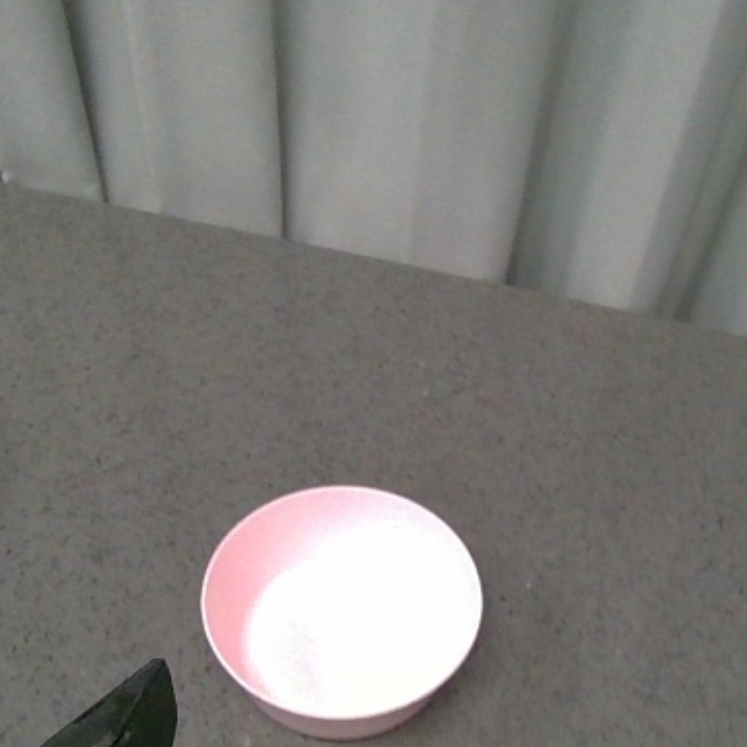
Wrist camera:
To line up with the bowl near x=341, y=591, the gripper must shift left.
Depth-wise, along the approach, the bowl lies in front of the fingers by 26 centimeters.
